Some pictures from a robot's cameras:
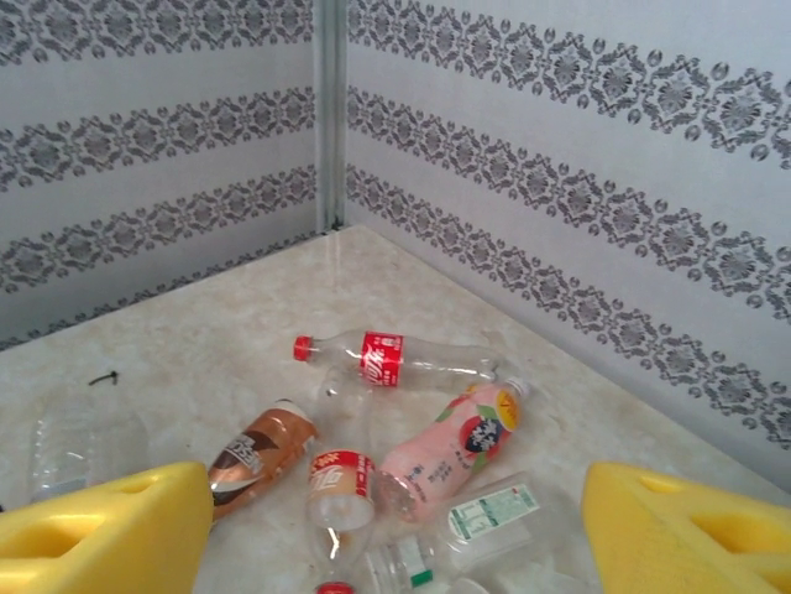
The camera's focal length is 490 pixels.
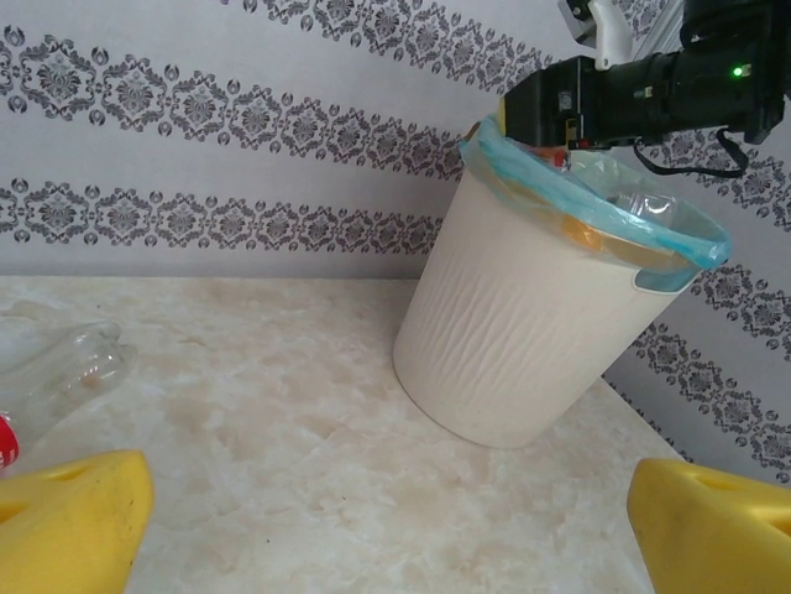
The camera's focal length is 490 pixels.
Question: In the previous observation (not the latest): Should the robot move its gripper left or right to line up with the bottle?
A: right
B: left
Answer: B

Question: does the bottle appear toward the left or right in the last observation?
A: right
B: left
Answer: B

